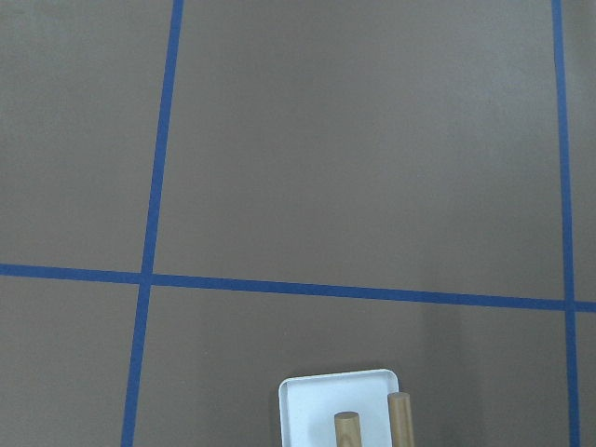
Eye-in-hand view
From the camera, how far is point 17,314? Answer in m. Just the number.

0.372

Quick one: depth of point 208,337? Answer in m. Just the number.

0.383

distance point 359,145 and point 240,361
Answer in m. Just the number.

0.231

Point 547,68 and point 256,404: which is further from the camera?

point 547,68

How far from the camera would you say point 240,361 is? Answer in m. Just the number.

0.382

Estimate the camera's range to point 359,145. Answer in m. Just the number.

0.423

